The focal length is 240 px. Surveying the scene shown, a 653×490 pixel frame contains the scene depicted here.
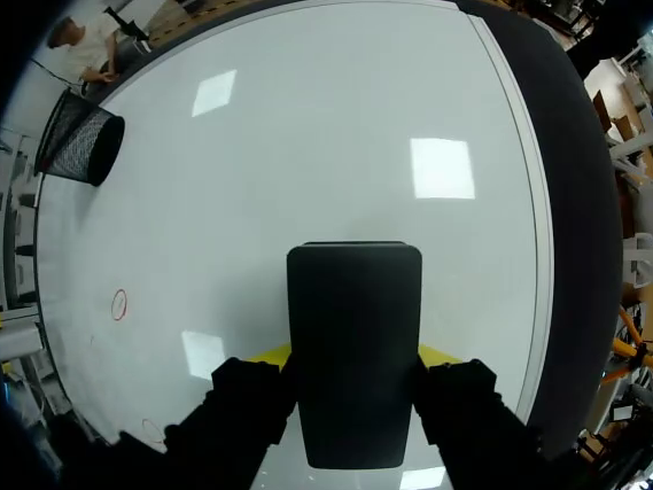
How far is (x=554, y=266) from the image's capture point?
0.11 m

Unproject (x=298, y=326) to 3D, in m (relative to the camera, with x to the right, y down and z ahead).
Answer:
(-0.010, 0.029, 0.082)

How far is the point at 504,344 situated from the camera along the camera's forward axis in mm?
111

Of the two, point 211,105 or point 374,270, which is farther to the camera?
point 211,105

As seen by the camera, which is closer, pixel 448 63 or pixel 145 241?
pixel 448 63

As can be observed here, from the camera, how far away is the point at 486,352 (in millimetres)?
113

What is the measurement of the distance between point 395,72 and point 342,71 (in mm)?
35

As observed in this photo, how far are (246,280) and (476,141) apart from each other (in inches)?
6.47

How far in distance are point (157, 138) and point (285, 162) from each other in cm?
13.2

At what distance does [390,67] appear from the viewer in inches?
5.06

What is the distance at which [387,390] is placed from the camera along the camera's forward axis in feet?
0.26

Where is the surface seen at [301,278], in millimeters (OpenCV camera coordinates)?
(-9, 11, 81)

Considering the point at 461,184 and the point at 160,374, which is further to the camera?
the point at 160,374

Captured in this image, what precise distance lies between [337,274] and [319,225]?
5.6 centimetres

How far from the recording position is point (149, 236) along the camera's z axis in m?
0.15

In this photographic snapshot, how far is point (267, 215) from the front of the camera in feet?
0.45

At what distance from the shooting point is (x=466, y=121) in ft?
0.39

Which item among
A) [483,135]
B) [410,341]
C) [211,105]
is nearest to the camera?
[410,341]

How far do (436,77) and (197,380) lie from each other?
0.907 ft

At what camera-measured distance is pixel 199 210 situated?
0.473ft

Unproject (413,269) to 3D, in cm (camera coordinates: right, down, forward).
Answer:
(3.0, 0.8, 7.9)

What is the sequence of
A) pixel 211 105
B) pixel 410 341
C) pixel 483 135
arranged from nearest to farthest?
pixel 410 341 → pixel 483 135 → pixel 211 105

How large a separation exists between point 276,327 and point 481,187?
146 millimetres
